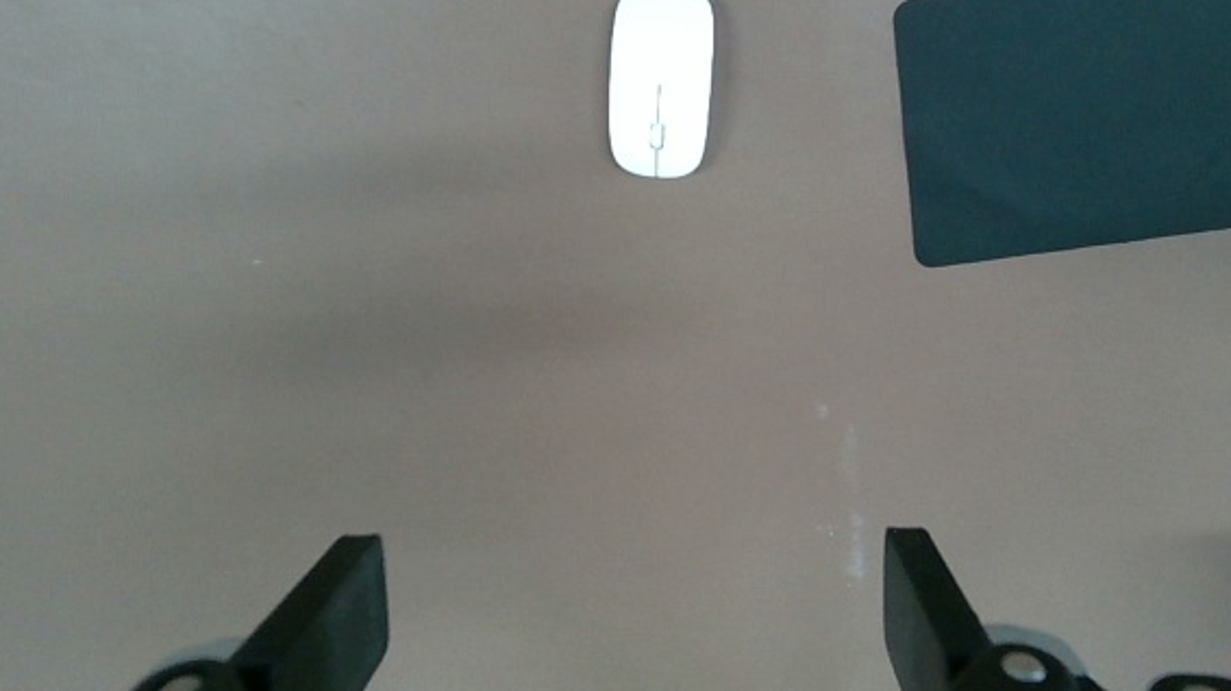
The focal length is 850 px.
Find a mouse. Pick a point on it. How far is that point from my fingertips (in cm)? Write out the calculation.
Where the fingertips would meet: at (639, 547), depth ≈ 16.4 cm
Mouse: at (664, 22), depth ≈ 48.1 cm
Forward = object depth - fingertip depth = 48.1 - 16.4 = 31.7 cm
Right of the fingertips ≈ -0.5 cm
Down from the fingertips ≈ -18.0 cm
Distance = √(forward² + right² + down²) = √(31.7² + (-0.5)² + (-18.0)²) = 36.5 cm
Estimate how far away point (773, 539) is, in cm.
57.4
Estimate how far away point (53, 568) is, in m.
0.596
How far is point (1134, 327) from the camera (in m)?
0.528
